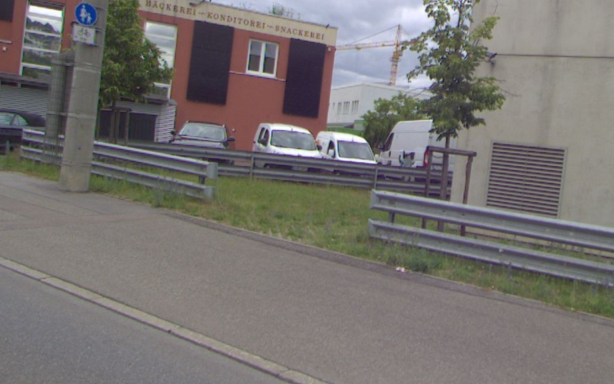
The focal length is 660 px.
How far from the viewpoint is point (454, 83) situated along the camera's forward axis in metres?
11.0

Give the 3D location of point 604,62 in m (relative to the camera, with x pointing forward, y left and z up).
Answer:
(11.86, -5.69, 2.39)

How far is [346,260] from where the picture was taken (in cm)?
910

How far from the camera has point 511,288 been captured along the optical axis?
782cm

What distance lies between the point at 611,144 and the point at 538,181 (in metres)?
1.64

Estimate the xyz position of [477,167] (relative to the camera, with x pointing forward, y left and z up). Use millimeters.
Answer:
(13564, -3606, 493)

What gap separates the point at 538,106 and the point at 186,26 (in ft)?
69.3

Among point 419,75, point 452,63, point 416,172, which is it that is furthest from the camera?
point 416,172

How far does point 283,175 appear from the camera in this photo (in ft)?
68.2

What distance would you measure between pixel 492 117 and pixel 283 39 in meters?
19.6

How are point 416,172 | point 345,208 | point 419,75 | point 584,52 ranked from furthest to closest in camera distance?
point 416,172, point 345,208, point 584,52, point 419,75

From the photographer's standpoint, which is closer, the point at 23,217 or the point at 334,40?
the point at 23,217

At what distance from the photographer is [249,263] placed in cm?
842

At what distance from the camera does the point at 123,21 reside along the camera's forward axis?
18252 mm

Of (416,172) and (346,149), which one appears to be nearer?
(416,172)

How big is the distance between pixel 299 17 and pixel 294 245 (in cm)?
2464

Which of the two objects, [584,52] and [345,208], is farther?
[345,208]

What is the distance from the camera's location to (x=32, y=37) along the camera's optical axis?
96.3 ft

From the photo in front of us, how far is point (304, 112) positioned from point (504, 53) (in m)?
19.2

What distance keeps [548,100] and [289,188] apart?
829cm

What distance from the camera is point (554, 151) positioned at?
493 inches

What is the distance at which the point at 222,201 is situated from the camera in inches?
538

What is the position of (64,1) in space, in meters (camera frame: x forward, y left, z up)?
(29.41, 9.93, 7.68)
